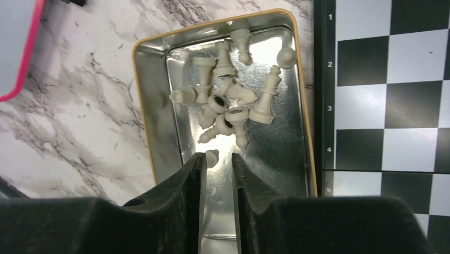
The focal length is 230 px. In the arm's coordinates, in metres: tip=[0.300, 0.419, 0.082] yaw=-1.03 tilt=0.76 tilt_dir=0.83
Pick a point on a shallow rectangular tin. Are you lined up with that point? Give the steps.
Shallow rectangular tin: pixel (277, 154)
Where the gripper would land if it went straight down: (236, 141)
Offset right in the picture ≈ 0.034 m
Offset up in the picture ≈ -0.011 m
Picture right, in the arm's axes = (cos(yaw), sin(yaw)) = (cos(-1.03), sin(-1.03)) = (0.515, -0.857)
Picture up, in the arm's axes = (-sin(yaw), cos(yaw)) = (0.857, 0.515)
Move = offset right × picture right + offset up × picture up = 0.034 × (0.515, -0.857) + (-0.011) × (0.857, 0.515) = (0.008, -0.035) m
Target = tip + move = (0.300, 0.419) + (0.008, -0.035) = (0.308, 0.384) m
Distance to move = √(0.008² + (-0.035)²) = 0.036 m
Lined up (within 0.02 m)? 0.036 ≥ 0.02, so no
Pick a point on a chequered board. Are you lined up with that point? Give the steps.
Chequered board: pixel (389, 152)
Where the gripper would land if it went straight down: (236, 141)
Offset right in the picture ≈ 0.114 m
Offset up in the picture ≈ -0.001 m
Picture right, in the arm's axes = (cos(yaw), sin(yaw)) = (cos(-1.03), sin(-1.03)) = (0.515, -0.857)
Picture up, in the arm's axes = (-sin(yaw), cos(yaw)) = (0.857, 0.515)
Move = offset right × picture right + offset up × picture up = 0.114 × (0.515, -0.857) + (-0.001) × (0.857, 0.515) = (0.058, -0.098) m
Target = tip + move = (0.300, 0.419) + (0.058, -0.098) = (0.358, 0.321) m
Distance to move = √(0.058² + (-0.098)²) = 0.114 m
Lined up (within 0.02 m)? 0.114 ≥ 0.02, so no
